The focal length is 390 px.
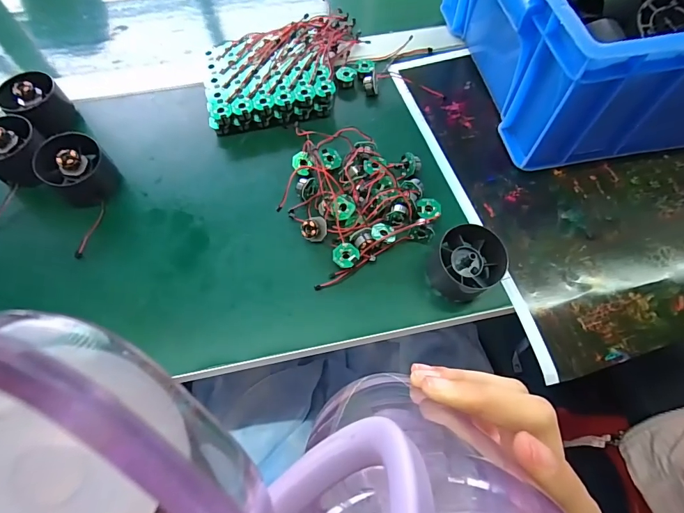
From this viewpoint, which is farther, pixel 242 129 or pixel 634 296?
pixel 242 129

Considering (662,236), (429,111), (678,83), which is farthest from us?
(429,111)

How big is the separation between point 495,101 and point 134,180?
35.8 centimetres

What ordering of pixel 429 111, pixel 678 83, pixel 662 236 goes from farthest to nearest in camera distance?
1. pixel 429 111
2. pixel 662 236
3. pixel 678 83

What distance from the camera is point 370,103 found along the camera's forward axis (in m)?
0.410

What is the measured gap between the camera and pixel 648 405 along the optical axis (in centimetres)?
49.8

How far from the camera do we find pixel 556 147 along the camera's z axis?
34.5 centimetres

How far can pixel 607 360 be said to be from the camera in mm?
292

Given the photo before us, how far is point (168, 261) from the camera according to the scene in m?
0.326

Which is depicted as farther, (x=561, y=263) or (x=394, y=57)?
(x=394, y=57)

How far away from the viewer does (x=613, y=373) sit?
0.551 metres

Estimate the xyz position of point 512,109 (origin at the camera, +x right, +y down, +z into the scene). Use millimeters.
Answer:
(158, -136, 359)

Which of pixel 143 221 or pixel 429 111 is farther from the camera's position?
pixel 429 111

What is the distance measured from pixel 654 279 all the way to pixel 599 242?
1.90 inches

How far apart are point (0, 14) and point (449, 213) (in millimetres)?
905

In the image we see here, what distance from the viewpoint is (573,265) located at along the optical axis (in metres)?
0.318

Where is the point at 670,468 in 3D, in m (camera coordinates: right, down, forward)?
(0.379, 0.245, 0.447)

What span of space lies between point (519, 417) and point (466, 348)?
1.321ft

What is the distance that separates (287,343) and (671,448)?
47.8 cm

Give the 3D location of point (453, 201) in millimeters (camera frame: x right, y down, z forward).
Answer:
(100, -49, 349)

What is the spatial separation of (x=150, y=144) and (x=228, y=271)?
0.163 metres

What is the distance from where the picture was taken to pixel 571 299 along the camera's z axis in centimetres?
30.7

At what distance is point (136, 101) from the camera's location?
404mm
